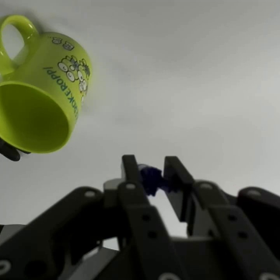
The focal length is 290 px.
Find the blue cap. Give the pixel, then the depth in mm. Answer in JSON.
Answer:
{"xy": [151, 179], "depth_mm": 162}

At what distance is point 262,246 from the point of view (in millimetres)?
89

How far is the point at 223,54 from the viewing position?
0.308 m

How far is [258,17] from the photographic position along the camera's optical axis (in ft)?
0.919

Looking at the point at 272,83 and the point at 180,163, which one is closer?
the point at 180,163

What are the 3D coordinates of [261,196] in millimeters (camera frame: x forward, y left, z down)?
(125, -49, 23)

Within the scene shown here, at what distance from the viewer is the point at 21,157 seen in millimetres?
462

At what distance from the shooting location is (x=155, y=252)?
3.18 inches

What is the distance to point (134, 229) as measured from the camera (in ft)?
0.302

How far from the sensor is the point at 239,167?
0.432 m

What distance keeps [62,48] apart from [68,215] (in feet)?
0.722

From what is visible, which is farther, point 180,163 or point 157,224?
point 180,163

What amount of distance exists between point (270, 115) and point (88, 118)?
22.4cm

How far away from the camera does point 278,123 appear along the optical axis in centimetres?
36.9

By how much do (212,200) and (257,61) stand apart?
23.6cm

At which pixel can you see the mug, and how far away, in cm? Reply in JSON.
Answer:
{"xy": [53, 86], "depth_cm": 24.1}

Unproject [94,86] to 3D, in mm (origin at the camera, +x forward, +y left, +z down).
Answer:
(346, 56, -65)

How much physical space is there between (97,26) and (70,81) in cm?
7.2

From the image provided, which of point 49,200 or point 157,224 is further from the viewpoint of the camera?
point 49,200
